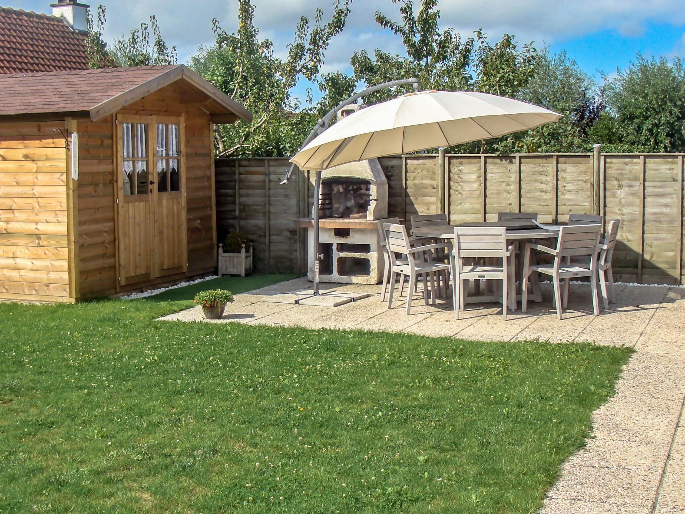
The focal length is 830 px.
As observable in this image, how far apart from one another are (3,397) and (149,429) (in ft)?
5.03

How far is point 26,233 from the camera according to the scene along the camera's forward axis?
1083 cm

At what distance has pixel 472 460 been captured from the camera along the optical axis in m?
4.83

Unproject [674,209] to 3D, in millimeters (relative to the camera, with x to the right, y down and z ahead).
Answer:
(4530, -653, 11421)

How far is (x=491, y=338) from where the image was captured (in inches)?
327

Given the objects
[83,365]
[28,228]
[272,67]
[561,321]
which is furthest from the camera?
[272,67]

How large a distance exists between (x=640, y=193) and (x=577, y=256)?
1.56 meters

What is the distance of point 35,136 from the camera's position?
10591mm

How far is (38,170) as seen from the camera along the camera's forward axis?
10.6 meters

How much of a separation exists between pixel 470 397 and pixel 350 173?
6753mm

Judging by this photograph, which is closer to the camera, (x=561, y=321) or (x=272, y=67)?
(x=561, y=321)

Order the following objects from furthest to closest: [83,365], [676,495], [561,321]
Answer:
[561,321]
[83,365]
[676,495]

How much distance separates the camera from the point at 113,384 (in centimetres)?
660

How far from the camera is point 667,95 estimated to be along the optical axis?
29951 millimetres

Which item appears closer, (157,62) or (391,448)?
(391,448)

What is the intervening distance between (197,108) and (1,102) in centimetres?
307

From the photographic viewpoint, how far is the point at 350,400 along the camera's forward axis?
6.12m

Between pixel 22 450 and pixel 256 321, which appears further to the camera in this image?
pixel 256 321

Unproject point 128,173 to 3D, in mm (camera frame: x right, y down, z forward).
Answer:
(-2986, -1165, 11520)

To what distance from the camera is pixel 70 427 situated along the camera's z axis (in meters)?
5.59

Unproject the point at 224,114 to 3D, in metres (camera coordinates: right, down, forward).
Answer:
(-1.91, -2.30, 13.40)

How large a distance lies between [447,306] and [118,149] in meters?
4.90

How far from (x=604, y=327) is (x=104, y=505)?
5971mm
